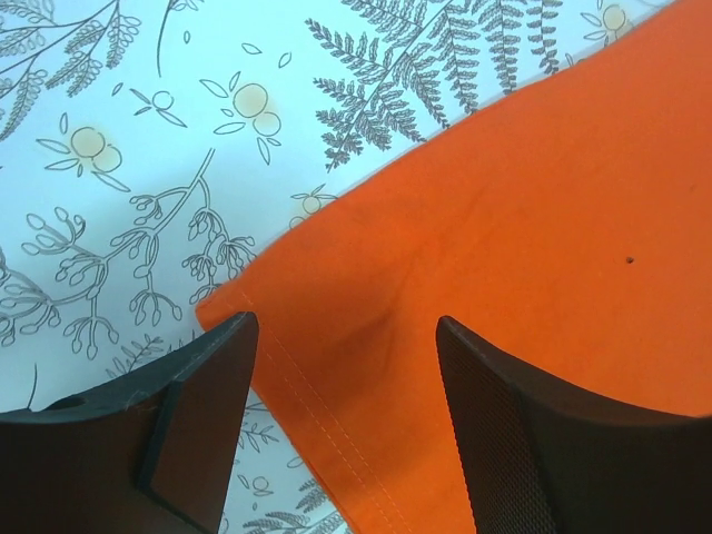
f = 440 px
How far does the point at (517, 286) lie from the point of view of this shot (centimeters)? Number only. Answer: 18
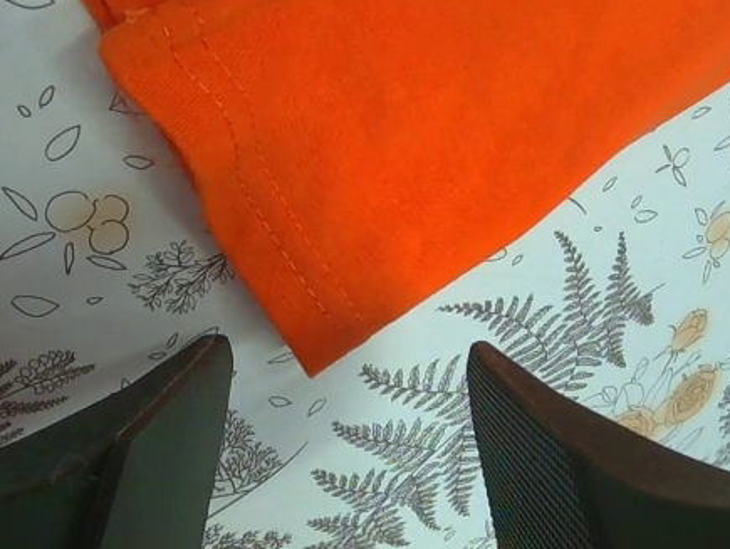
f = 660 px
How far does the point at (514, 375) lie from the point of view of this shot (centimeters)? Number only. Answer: 12
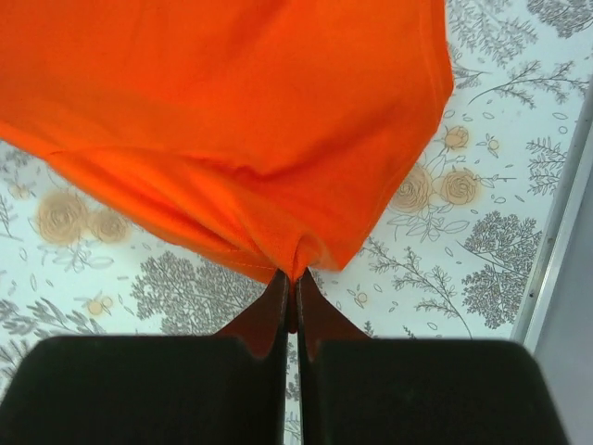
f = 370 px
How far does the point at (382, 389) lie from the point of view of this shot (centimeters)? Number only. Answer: 3
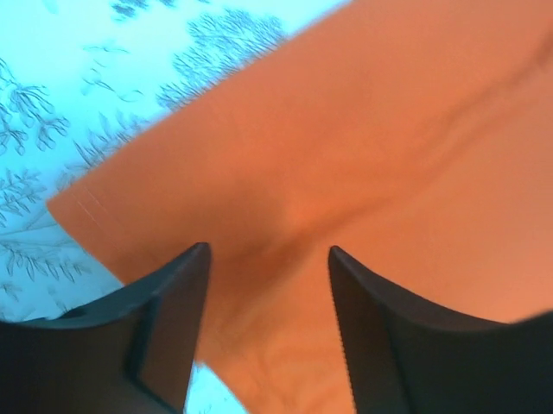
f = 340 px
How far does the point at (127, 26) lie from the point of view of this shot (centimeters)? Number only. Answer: 14
